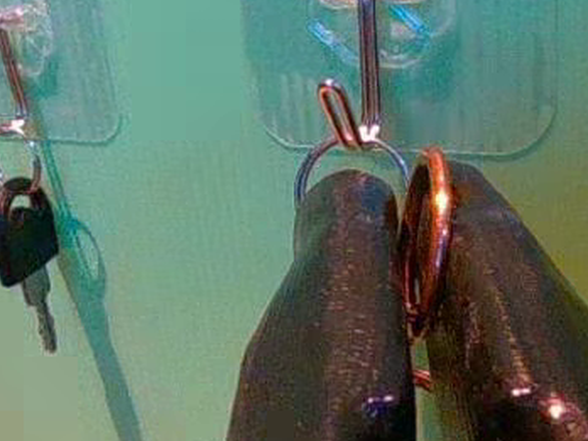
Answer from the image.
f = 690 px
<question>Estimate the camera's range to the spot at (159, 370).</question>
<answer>0.192 meters from the camera.</answer>
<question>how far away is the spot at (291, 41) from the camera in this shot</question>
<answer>Roughly 0.124 meters.</answer>
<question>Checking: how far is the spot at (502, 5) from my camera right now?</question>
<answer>Maybe 0.101 meters.</answer>
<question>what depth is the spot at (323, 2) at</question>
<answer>The depth is 0.116 meters.</answer>
